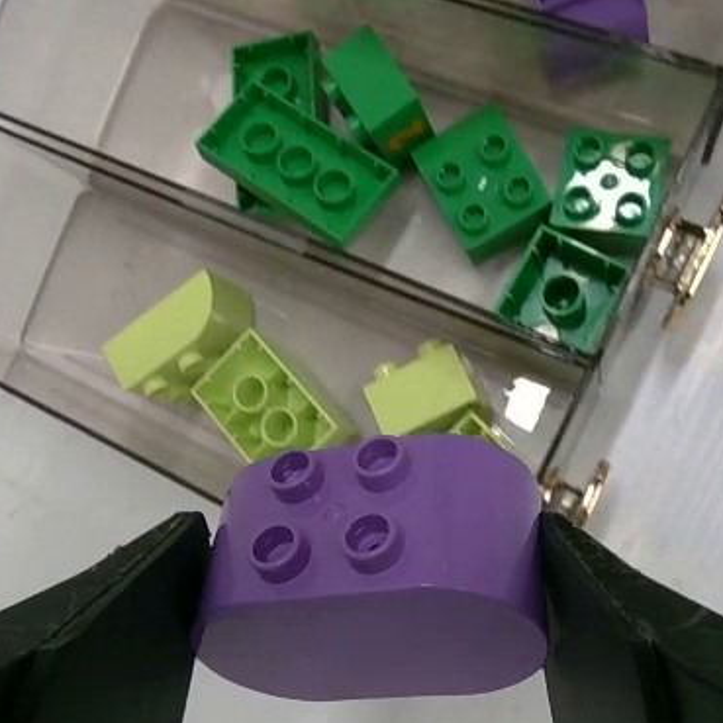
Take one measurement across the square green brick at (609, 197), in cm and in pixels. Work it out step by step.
True span ~ 3.5 cm
Endpoints: (598, 249), (624, 134)
Span in pixels = sqrt((624 - 598)**2 + (249 - 134)**2) = 118 px
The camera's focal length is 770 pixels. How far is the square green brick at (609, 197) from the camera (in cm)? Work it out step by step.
Distance from the camera = focal length * true span / span in pixels = 770 * 3.5 / 118 = 22.8 cm
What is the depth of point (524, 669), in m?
0.132
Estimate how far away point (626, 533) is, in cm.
24.9
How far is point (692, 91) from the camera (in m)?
0.204
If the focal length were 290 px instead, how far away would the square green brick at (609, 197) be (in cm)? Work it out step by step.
Distance from the camera = focal length * true span / span in pixels = 290 * 3.5 / 118 = 8.6 cm
